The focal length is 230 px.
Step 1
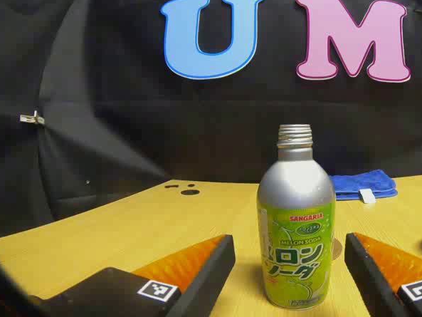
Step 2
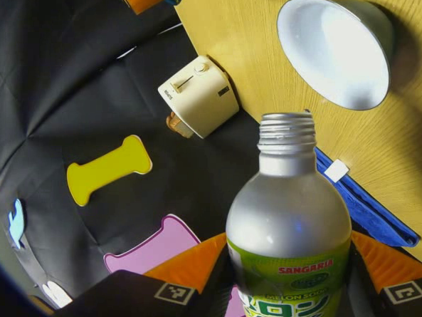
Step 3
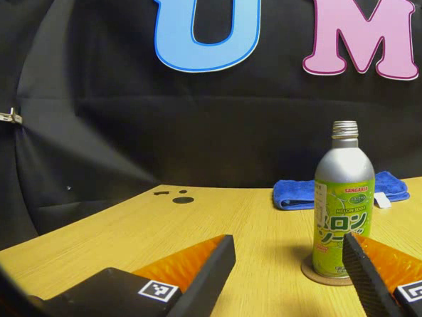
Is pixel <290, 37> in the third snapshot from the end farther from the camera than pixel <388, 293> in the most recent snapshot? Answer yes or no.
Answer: yes
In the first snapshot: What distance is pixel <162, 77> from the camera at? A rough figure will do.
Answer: 63 centimeters
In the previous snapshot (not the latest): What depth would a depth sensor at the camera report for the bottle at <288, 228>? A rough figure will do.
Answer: 8 centimeters
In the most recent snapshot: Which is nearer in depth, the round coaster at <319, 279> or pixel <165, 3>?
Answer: the round coaster at <319, 279>
